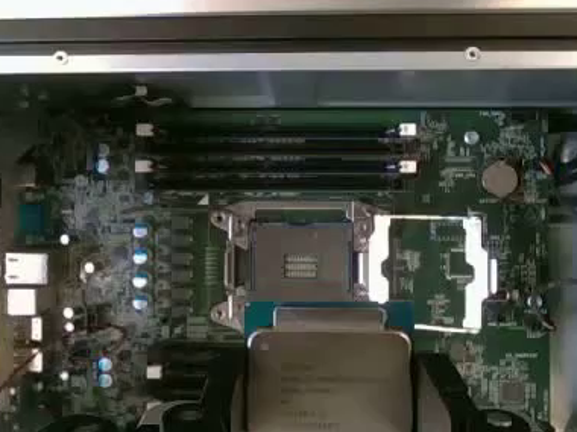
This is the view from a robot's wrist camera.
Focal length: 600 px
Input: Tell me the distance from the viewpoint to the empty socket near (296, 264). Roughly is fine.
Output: About 0.35 meters.
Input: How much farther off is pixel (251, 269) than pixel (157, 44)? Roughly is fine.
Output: About 0.15 meters.
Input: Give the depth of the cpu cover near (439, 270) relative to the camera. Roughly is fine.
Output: About 0.35 meters.
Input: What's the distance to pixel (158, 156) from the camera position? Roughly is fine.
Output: About 0.35 meters.
